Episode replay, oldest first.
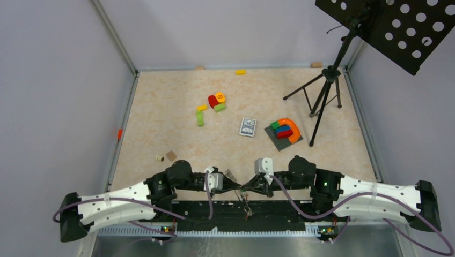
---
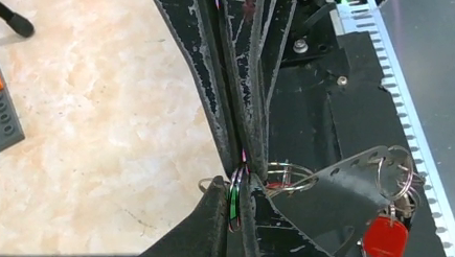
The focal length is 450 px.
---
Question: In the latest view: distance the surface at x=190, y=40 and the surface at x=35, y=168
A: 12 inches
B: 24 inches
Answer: A

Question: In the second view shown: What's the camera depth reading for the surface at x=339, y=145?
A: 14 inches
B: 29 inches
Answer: A

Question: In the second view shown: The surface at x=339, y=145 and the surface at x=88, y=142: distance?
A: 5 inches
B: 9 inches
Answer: B

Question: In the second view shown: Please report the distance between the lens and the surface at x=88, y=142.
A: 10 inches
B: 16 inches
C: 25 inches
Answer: B

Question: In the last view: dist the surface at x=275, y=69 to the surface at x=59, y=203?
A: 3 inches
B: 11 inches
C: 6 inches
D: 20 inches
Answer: B

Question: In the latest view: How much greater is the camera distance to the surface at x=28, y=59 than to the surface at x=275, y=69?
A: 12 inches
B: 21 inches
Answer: A

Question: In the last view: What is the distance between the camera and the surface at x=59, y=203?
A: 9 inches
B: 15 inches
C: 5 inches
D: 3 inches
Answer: B

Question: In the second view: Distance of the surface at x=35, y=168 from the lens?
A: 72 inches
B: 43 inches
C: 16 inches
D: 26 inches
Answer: C

